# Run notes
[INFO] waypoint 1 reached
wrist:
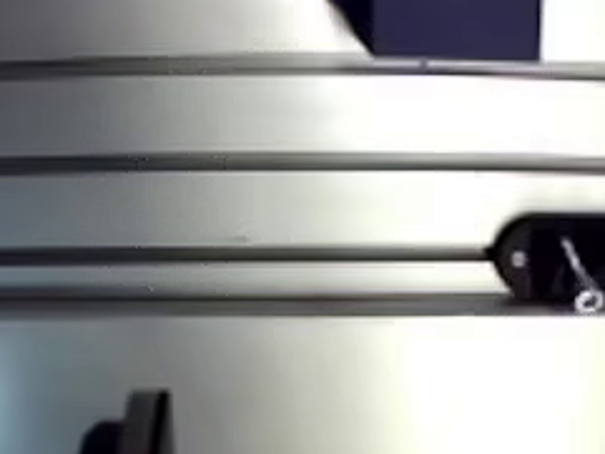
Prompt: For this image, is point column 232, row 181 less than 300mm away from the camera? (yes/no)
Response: No

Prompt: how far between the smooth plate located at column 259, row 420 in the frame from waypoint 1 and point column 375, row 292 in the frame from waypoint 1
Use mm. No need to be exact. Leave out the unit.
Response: 95

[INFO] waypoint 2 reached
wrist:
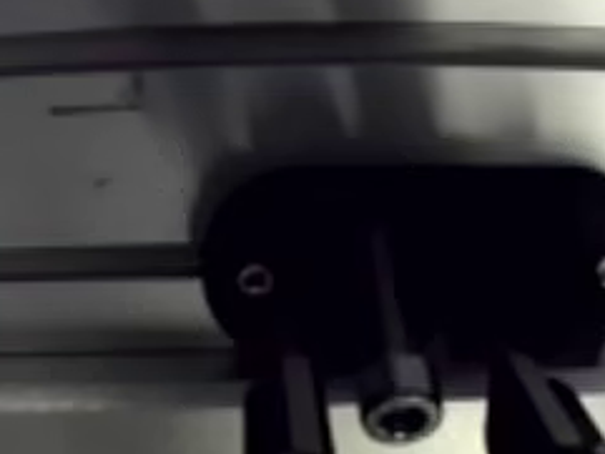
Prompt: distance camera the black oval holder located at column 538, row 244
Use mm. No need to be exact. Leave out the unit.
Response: 208

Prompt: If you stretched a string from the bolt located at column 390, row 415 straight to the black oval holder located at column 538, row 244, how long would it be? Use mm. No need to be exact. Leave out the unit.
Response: 56

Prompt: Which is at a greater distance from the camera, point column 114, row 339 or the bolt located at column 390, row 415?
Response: point column 114, row 339

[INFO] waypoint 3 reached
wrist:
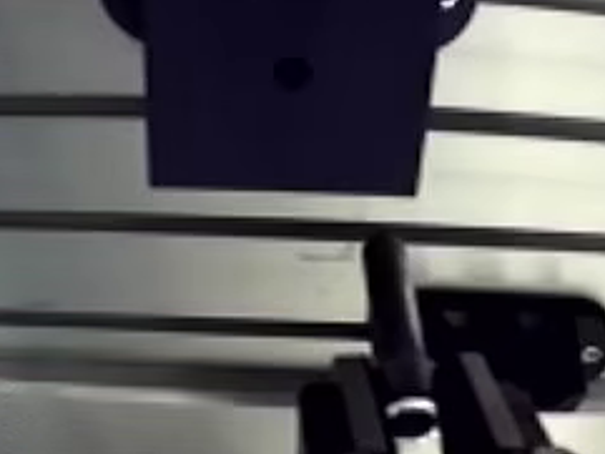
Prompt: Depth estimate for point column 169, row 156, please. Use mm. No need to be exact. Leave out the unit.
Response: 257

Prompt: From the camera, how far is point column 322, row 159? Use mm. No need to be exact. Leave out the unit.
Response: 259

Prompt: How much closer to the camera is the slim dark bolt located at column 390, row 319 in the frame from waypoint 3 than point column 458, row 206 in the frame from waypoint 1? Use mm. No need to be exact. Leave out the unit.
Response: 313

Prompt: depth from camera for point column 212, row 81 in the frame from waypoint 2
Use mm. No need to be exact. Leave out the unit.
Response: 199

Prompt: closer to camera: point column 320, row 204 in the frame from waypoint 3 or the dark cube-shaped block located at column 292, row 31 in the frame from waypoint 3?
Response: dark cube-shaped block located at column 292, row 31 in the frame from waypoint 3

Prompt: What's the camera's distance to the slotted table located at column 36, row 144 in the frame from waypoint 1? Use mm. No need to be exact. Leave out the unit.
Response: 477

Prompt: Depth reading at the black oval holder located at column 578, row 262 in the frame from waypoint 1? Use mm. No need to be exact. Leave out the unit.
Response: 488

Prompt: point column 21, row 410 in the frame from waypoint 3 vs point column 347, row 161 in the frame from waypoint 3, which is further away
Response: point column 21, row 410 in the frame from waypoint 3

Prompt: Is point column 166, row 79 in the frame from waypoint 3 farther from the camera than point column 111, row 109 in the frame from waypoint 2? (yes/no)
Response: Yes

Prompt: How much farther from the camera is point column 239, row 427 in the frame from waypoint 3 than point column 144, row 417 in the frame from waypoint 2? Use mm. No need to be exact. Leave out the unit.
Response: 186

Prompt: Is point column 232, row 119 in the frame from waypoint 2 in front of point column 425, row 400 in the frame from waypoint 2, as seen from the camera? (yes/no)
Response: No

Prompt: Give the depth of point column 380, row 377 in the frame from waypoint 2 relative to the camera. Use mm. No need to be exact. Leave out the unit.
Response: 177

